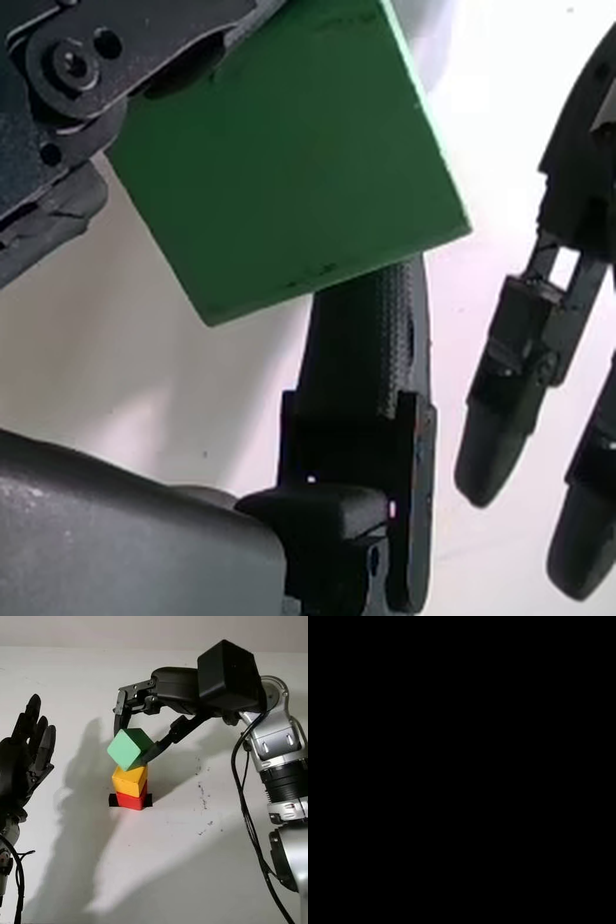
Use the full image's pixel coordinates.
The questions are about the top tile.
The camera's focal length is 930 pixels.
(1) Would you say the spot at (504, 570) is behind the spot at (254, 450), depth-wise, from the camera's view? Return a boolean.
Solution: True
(2) What depth would a depth sensor at the camera report for the spot at (99, 264)? No need to be exact.
Solution: 0.31 meters.
(3) Tell me the distance between the spot at (99, 264) and the spot at (121, 436). No need to be exact.
Solution: 0.08 meters.
